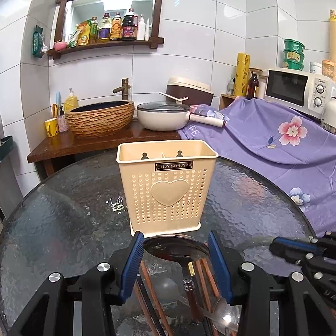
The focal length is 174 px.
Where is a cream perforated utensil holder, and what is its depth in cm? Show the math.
Location: (167, 180)
Opposite edges: (123, 190), (209, 185)
Apparent size = sqrt((209 - 123)^2 + (190 - 185)^2) = 86 px
Real size ≈ 13.0 cm
Depth = focal length * real size / apparent size = 174 * 13.0 / 86 = 26.3 cm
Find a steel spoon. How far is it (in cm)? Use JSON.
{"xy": [226, 314], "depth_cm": 17.8}
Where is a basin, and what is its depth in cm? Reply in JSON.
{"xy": [101, 117], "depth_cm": 68.4}
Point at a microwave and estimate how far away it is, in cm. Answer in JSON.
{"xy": [298, 87], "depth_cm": 64.9}
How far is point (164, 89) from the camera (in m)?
1.081
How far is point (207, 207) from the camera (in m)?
0.390
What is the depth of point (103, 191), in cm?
41.4
